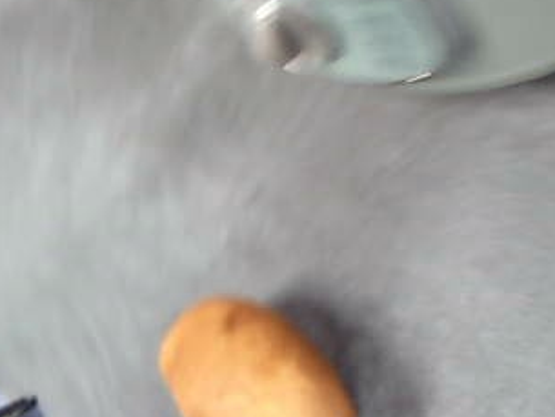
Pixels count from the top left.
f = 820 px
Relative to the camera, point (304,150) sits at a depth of 0.394 m.
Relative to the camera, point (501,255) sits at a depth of 0.329 m.
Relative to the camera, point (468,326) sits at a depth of 0.326 m.
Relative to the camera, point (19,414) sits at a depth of 0.106 m.
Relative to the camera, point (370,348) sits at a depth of 0.344 m.
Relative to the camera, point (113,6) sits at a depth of 0.492 m.
